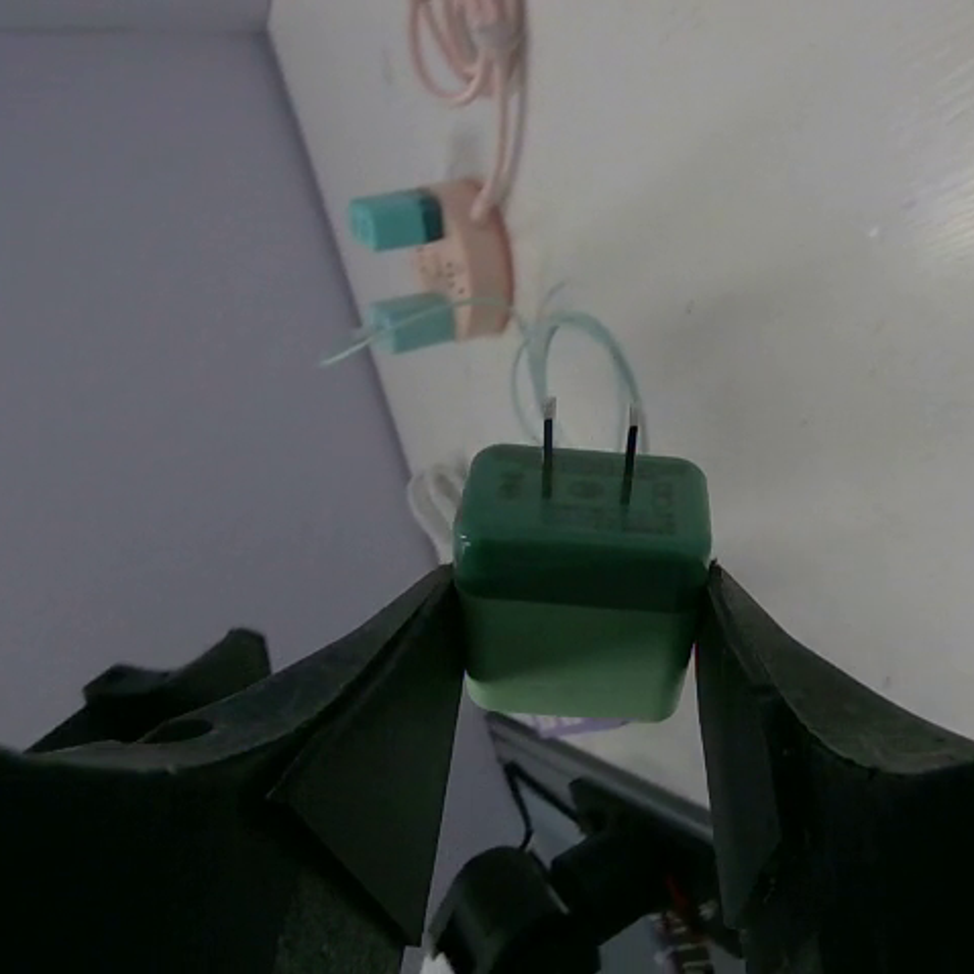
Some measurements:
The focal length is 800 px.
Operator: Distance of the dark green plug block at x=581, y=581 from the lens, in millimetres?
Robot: About 126 millimetres
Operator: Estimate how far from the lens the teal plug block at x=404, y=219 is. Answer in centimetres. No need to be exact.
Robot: About 47 centimetres
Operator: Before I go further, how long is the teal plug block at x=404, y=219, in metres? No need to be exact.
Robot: About 0.05 metres
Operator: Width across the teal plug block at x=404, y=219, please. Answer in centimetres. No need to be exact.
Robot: About 3 centimetres
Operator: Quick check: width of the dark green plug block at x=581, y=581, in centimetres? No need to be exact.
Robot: About 4 centimetres
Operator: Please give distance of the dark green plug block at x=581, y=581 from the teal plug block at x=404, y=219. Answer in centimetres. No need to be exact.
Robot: About 40 centimetres
